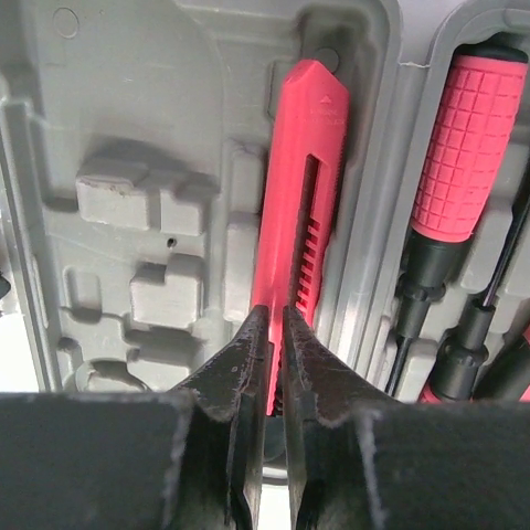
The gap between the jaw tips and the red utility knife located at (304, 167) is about 5.1 cm.
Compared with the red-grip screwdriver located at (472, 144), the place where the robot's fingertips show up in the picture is lower.
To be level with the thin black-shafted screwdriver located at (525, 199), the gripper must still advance 1.9 cm.
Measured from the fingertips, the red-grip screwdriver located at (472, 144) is 8.1 cm away.
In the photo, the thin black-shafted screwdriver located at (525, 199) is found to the right of the gripper.
